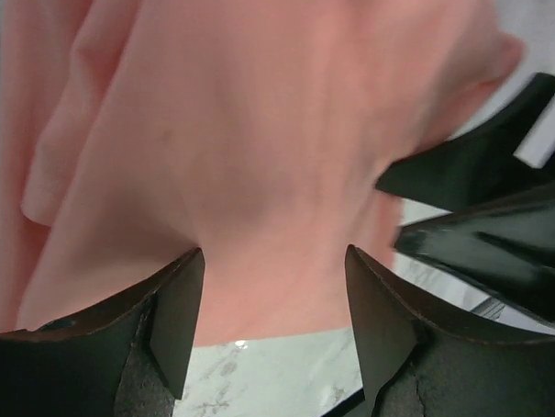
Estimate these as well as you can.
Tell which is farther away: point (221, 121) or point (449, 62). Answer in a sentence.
My answer is point (449, 62).
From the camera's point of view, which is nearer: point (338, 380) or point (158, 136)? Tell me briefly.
Point (158, 136), I think.
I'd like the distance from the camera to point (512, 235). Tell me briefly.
About 15.9 cm.
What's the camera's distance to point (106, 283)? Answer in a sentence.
It's about 14.7 cm away.
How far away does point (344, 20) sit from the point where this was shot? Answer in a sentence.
The depth is 16.5 cm.
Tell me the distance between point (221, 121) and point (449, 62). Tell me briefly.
Straight line: 15.1 cm.
